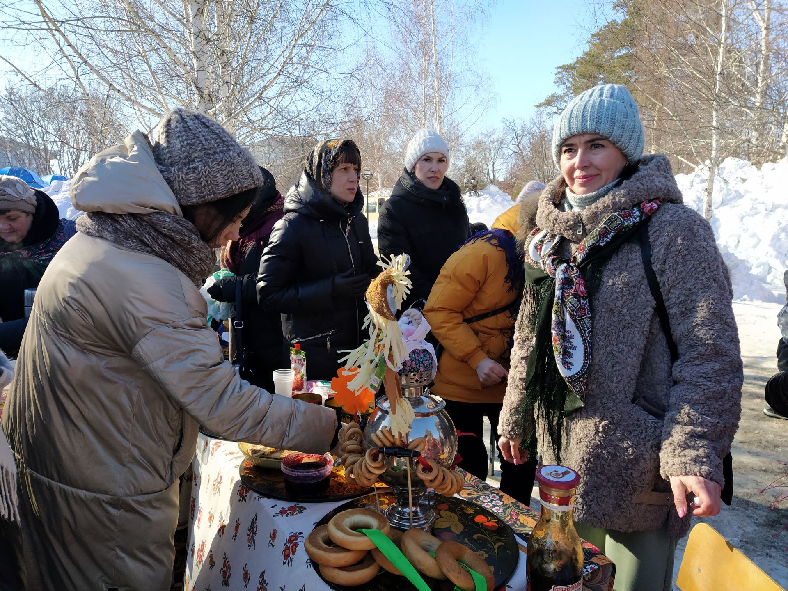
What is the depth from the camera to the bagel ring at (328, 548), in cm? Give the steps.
Edges: (310, 533), (356, 562)
Real size across the line of sight ~ 12.5 cm
Apparent size = sqrt((356 - 310)**2 + (562 - 533)**2) = 54 px
Focal length ~ 530 px
Depth = focal length * real size / apparent size = 530 * 12.5 / 54 = 122.7 cm
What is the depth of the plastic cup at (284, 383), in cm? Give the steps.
Edges: (284, 368), (284, 396)
Real size across the line of sight ~ 11.2 cm
Apparent size = 396 - 368 = 28 px
Depth = focal length * real size / apparent size = 530 * 11.2 / 28 = 212.0 cm
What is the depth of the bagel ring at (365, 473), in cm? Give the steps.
Edges: (355, 463), (374, 484)
Real size across the line of sight ~ 7.0 cm
Apparent size = sqrt((374 - 355)**2 + (484 - 463)**2) = 28 px
Depth = focal length * real size / apparent size = 530 * 7.0 / 28 = 132.5 cm
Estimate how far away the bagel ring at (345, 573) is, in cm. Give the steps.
Edges: (323, 578), (379, 565)
Real size across the line of sight ~ 12.7 cm
Apparent size = sqrt((379 - 323)**2 + (578 - 565)**2) = 57 px
Depth = focal length * real size / apparent size = 530 * 12.7 / 57 = 118.1 cm
